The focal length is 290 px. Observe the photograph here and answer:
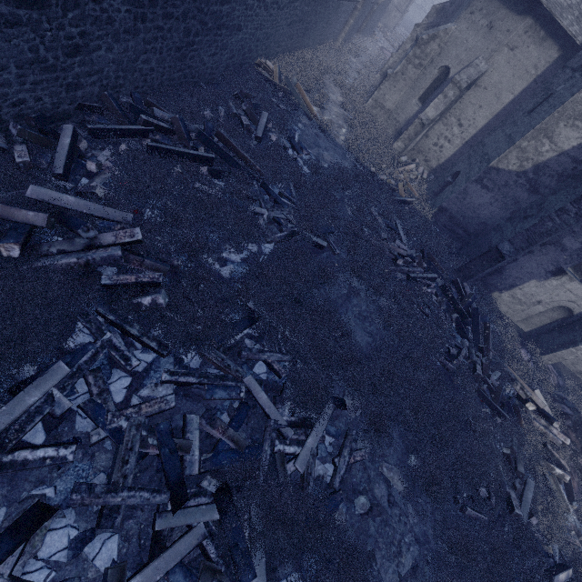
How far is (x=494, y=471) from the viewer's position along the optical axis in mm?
7078

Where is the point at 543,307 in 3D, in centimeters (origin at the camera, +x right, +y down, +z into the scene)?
(1066, 71, 1230)

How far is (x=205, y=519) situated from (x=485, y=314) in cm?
1192

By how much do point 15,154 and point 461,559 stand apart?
431 inches

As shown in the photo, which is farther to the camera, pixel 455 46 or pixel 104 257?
pixel 455 46

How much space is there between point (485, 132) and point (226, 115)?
12890 mm

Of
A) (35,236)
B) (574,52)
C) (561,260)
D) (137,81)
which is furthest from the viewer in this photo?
(574,52)

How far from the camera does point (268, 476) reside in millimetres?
4617

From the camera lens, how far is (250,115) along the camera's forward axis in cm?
941

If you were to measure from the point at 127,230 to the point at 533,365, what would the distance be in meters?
14.5

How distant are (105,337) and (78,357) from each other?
0.43 m

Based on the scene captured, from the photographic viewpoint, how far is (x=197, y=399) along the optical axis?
488cm

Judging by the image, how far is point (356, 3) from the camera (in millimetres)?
19578

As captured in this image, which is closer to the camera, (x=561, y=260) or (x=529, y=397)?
(x=529, y=397)

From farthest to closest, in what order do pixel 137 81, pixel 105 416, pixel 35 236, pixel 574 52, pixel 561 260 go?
1. pixel 574 52
2. pixel 561 260
3. pixel 137 81
4. pixel 35 236
5. pixel 105 416

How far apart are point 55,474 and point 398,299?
27.5 ft

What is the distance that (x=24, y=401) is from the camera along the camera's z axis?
3672 mm

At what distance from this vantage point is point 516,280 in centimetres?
1194

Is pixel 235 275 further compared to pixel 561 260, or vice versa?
pixel 561 260

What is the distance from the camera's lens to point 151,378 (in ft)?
15.3

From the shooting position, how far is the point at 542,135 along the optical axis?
10.5m

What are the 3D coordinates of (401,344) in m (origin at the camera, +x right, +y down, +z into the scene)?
(3.02, 1.45, 7.95)

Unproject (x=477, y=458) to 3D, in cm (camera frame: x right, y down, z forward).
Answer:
(448, 402, 698)
